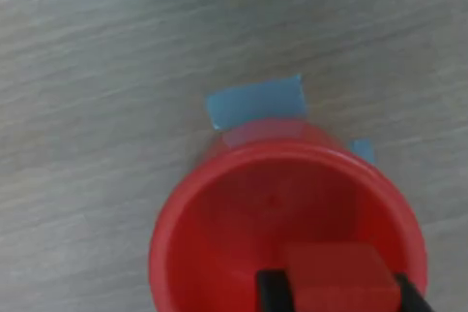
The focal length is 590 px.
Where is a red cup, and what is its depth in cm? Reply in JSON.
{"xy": [276, 184], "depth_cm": 27.1}
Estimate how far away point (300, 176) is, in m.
0.269
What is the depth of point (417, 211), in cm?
27.5
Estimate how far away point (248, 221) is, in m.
0.276
